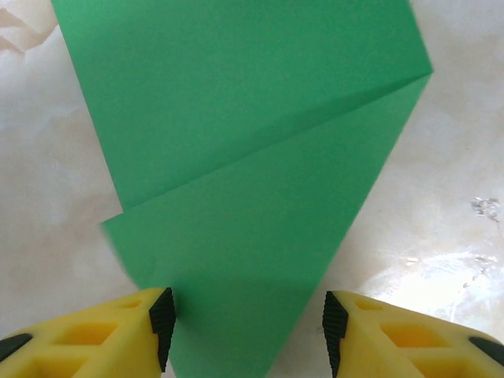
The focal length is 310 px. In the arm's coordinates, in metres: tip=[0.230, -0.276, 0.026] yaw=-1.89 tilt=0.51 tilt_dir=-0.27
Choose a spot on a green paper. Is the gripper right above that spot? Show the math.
Green paper: at (193, 84)
Spot straight below the gripper: (250, 292)
Offset right in the image ~ -0.021 m
Offset up in the image ~ 0.074 m
Image right, in the arm's axes = (cos(yaw), sin(yaw)) = (cos(-1.89), sin(-1.89)) = (-0.314, -0.949)
Image up, in the arm's axes = (-sin(yaw), cos(yaw)) = (0.949, -0.314)
Move = offset right * image right + offset up * image up = -0.021 * (-0.314, -0.949) + 0.074 * (0.949, -0.314) = (0.077, -0.003) m
Target = tip + move = (0.230, -0.276) + (0.077, -0.003) = (0.307, -0.279) m
Length of the move = sqrt(0.077**2 + (-0.003)**2) = 0.077 m
Lined up (within 0.02 m)? 0.077 >= 0.02, so no
